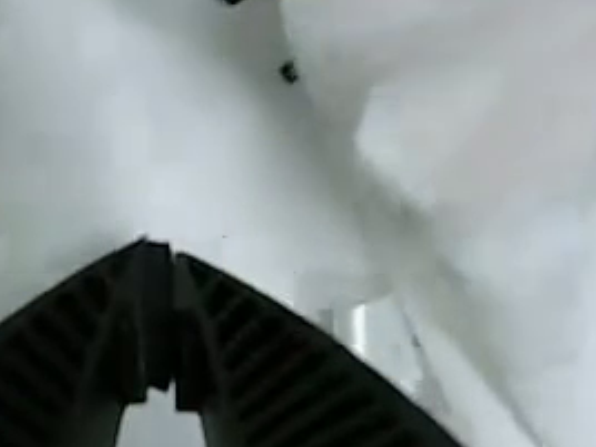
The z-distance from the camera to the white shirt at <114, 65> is 14.4 centimeters.
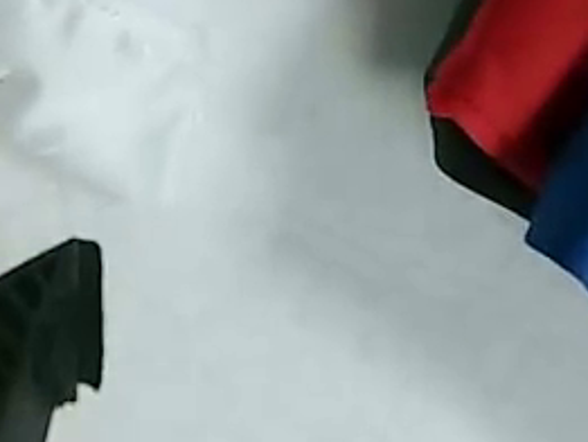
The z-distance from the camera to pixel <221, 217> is 25.7 centimeters.
